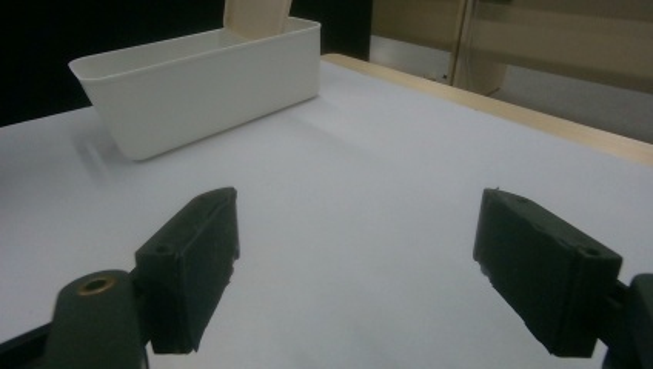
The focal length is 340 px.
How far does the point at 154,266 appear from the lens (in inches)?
2.50

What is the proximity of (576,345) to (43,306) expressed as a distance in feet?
0.94

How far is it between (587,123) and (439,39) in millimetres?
836

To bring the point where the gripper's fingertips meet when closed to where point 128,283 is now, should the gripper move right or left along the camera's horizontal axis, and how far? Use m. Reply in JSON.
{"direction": "left", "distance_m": 0.045}

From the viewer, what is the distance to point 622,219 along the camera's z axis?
0.25 meters

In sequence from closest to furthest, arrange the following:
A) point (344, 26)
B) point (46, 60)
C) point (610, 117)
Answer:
point (46, 60)
point (344, 26)
point (610, 117)

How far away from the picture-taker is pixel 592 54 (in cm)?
121.3

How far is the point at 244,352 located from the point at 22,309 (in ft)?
0.51

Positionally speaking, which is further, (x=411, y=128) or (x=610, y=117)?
(x=610, y=117)

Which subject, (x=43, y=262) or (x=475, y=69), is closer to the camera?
(x=43, y=262)

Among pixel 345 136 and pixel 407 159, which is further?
pixel 345 136

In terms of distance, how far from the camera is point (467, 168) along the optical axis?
319 millimetres

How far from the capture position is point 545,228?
0.07 meters

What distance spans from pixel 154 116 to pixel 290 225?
19.1 centimetres

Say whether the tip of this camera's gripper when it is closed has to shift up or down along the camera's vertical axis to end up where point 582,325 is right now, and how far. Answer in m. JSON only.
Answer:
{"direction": "down", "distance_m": 0.023}

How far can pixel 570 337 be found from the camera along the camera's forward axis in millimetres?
70

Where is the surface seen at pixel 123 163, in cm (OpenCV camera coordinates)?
(-21.4, -2.2, 35.3)

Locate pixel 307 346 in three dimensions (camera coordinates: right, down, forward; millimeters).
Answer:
(-11, 93, 191)

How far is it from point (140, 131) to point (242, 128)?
11.0 cm

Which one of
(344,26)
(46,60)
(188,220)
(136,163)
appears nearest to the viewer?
(188,220)

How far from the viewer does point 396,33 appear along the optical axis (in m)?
1.82

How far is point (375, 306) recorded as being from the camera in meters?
0.21

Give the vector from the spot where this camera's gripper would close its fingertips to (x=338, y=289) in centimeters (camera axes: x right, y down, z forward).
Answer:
(-0.1, 6.3, 10.7)

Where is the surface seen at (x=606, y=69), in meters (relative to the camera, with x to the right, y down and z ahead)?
(1.011, -0.414, 1.202)

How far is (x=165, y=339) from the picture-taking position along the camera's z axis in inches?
2.65

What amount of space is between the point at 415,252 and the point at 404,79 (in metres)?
0.40

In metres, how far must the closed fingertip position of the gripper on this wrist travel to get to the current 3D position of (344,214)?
0.17
